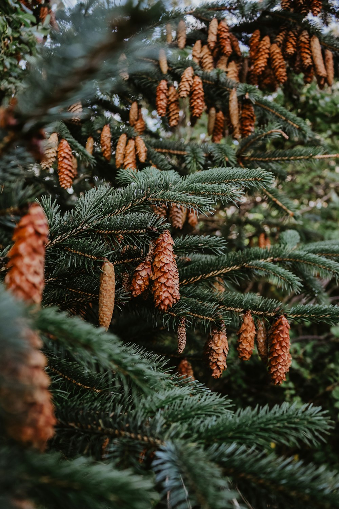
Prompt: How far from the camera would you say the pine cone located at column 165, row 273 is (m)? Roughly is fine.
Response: Approximately 0.39 meters.

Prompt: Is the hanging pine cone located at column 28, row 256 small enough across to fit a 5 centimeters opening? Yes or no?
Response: Yes.

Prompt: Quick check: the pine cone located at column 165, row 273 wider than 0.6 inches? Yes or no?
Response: Yes.

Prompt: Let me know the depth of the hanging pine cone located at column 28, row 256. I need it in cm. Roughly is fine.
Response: Approximately 25 centimeters.

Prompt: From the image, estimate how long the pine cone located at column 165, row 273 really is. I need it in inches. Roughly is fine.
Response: Approximately 3 inches.

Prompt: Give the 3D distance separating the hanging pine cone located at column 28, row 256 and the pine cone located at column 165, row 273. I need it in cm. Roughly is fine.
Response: Approximately 17 centimeters.

